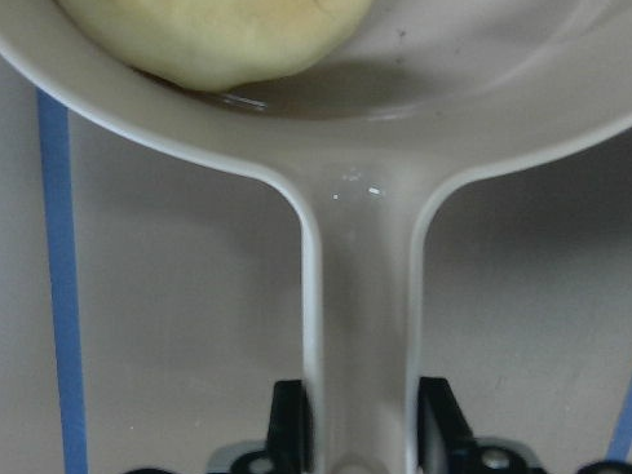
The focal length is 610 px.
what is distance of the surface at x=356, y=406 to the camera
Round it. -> 17 cm
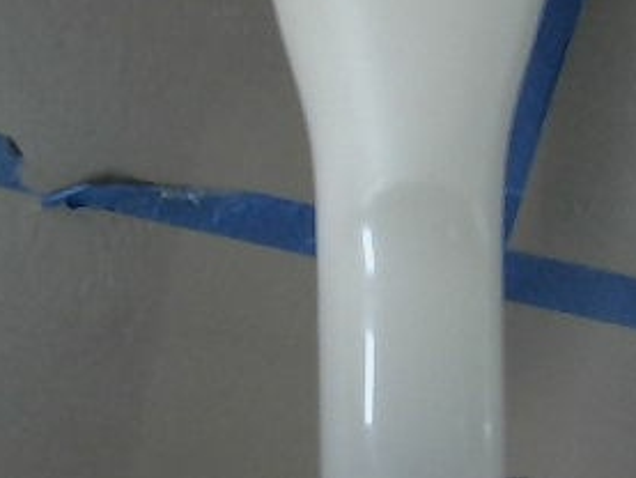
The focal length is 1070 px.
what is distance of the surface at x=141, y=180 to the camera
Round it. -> 19 cm
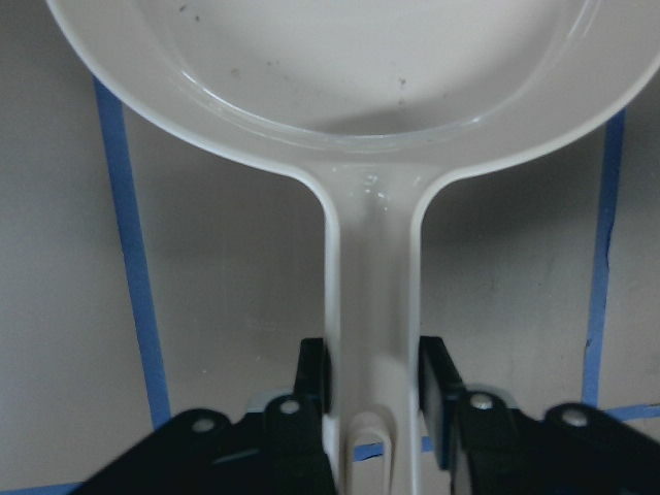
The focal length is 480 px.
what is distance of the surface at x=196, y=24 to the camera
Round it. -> 19 cm
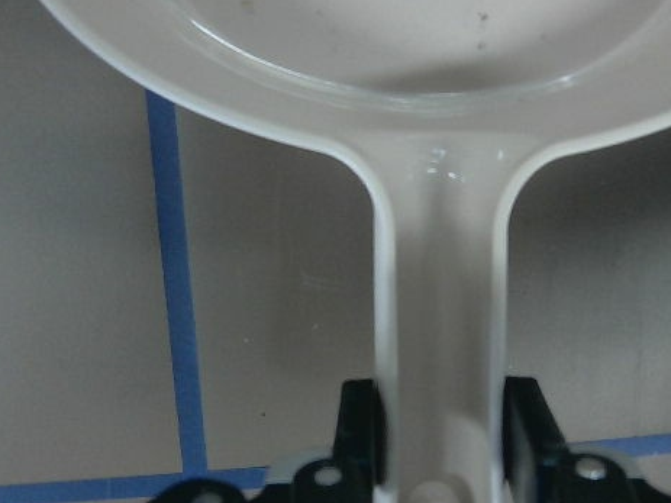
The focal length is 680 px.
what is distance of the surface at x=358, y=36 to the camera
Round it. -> 20 cm
